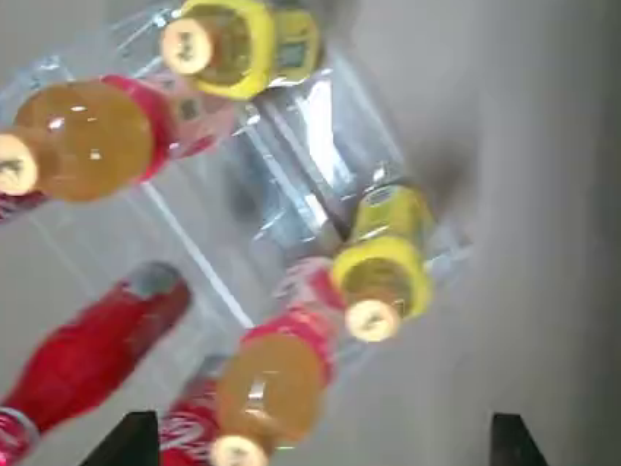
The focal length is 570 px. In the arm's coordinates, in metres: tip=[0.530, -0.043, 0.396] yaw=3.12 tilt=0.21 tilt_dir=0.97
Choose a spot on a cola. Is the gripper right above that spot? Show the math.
Cola: at (79, 368)
Going straight down, the gripper lands at: (405, 169)
Offset right in the image: about -0.165 m
Offset up in the image: about -0.067 m
Image right, in the arm's axes = (cos(yaw), sin(yaw)) = (cos(3.12), sin(3.12)) = (-1.000, 0.022)
Image up, in the arm's axes = (-sin(yaw), cos(yaw)) = (-0.022, -1.000)
Move = offset right * image right + offset up * image up = -0.165 * (-1.000, 0.022) + (-0.067) * (-0.022, -1.000) = (0.166, 0.063) m
New position = tip + move = (0.530, -0.043) + (0.166, 0.063) = (0.696, 0.020) m
Distance to move = sqrt(0.166^2 + 0.063^2) = 0.178 m
Lined up (within 0.02 m)? 0.178 >= 0.02, so no
